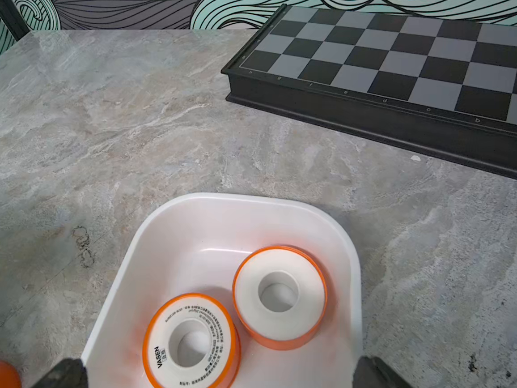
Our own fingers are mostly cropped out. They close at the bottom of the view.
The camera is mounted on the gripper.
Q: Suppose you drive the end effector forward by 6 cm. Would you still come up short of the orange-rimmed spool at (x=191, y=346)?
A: Yes
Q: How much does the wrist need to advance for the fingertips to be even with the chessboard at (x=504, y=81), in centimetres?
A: 25.4 cm
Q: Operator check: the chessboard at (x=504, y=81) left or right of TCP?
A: Right
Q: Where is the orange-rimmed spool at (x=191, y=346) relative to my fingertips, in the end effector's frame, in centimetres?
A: 1.9 cm to the left, then 10.9 cm down, then 9.9 cm forward
